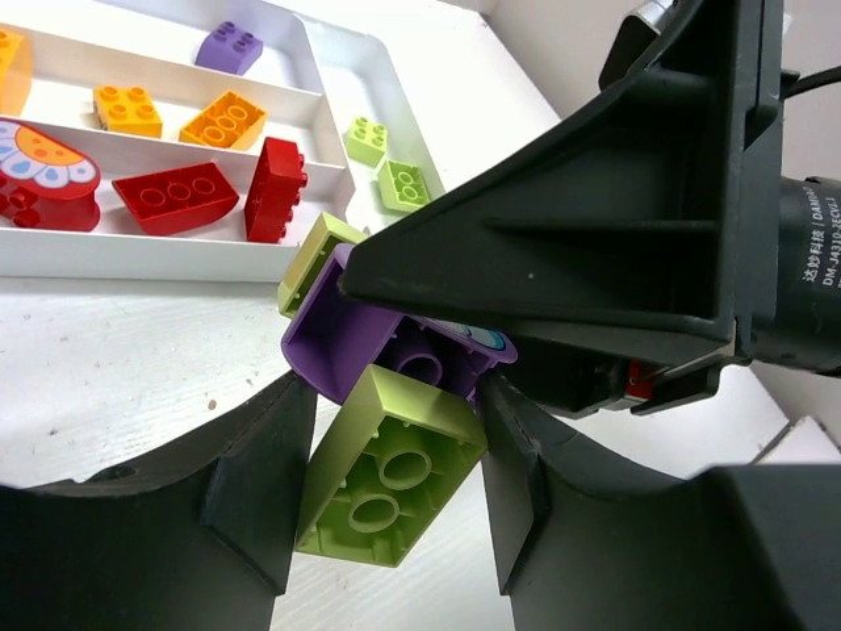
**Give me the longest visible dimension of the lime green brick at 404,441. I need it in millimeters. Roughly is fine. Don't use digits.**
fifty-one millimetres

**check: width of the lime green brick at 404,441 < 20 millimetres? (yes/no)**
no

